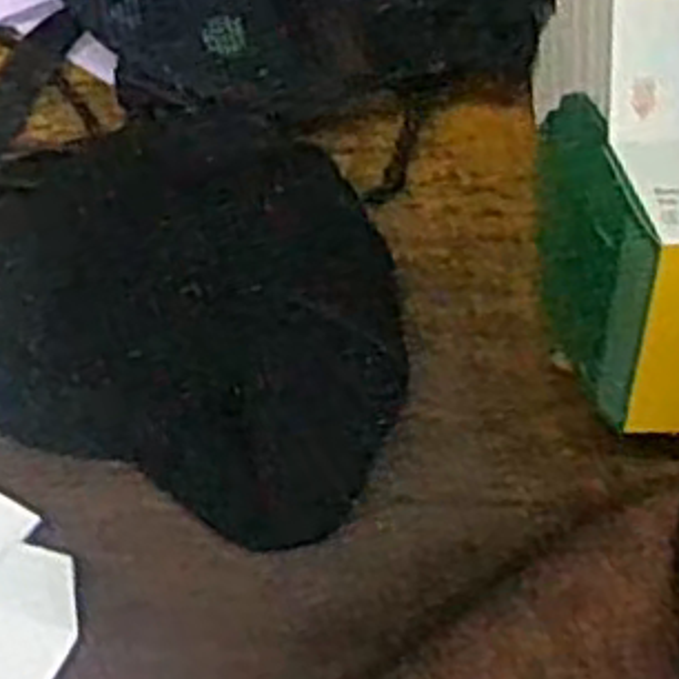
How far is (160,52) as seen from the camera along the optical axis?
581 millimetres

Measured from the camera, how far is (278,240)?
0.59 meters

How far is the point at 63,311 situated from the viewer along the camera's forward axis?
0.57 metres

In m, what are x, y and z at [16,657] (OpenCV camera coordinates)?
(-0.133, 0.131, 0.521)

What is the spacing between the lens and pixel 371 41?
606 millimetres

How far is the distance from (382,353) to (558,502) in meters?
0.10

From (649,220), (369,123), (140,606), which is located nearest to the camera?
(649,220)

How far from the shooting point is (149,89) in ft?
1.91

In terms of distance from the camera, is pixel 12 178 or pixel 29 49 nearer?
pixel 12 178

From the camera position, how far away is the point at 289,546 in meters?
0.56

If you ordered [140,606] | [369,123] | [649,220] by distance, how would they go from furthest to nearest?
1. [369,123]
2. [140,606]
3. [649,220]

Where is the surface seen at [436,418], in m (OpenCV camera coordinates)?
(0.042, 0.035, 0.580)

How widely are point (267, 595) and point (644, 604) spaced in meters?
0.18

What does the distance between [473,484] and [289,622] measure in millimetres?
99

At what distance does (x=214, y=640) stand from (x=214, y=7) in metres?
0.28

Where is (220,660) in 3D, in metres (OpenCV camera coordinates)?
(-0.050, 0.135, 0.544)

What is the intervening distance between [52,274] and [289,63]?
0.15 m

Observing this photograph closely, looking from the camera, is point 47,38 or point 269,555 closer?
point 269,555

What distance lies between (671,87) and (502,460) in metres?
0.18

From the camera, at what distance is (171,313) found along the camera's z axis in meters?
0.58

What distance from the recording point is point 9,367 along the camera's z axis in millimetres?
560

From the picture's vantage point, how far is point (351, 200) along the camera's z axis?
58.5 cm

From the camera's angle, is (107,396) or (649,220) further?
(107,396)
